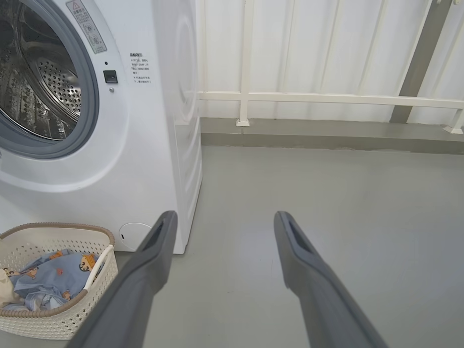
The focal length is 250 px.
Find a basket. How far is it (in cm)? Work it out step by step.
Position in the image: (31, 240)
Edges: (28, 337), (37, 223)
Apparent size = √((37 − 28)² + (337 − 223)²) = 114 px
Physical size ≈ 24.8 cm
Distance from the camera = focal length × physical size / apparent size = 250 × 24.8 / 114 = 54.4 cm
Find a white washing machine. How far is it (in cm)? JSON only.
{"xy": [79, 65], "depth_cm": 41.4}
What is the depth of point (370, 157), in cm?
114.2
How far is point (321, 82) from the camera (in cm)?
122.5
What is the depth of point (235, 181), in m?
0.99
